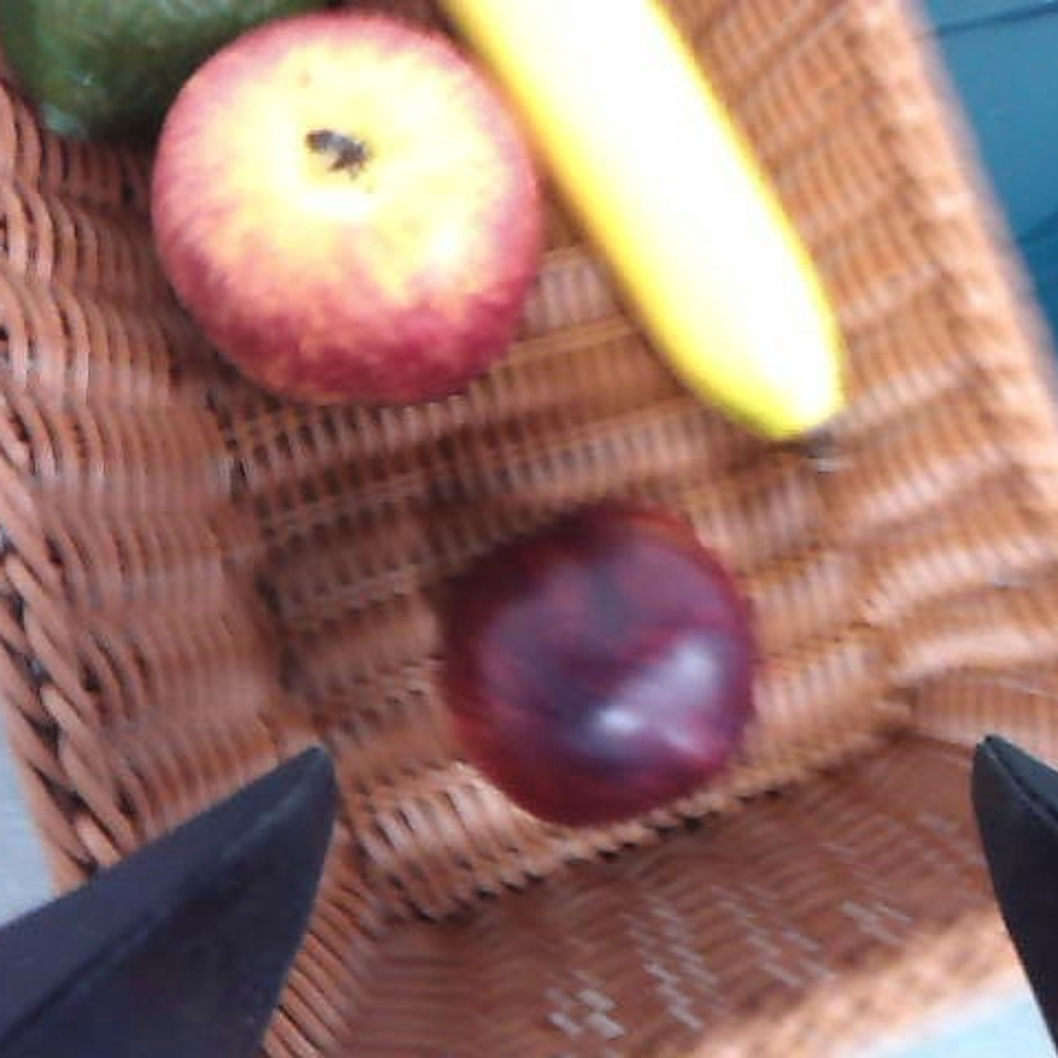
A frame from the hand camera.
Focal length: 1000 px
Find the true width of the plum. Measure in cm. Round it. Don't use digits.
Six centimetres
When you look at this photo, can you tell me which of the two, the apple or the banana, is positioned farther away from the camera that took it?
The banana
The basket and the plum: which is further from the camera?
The basket
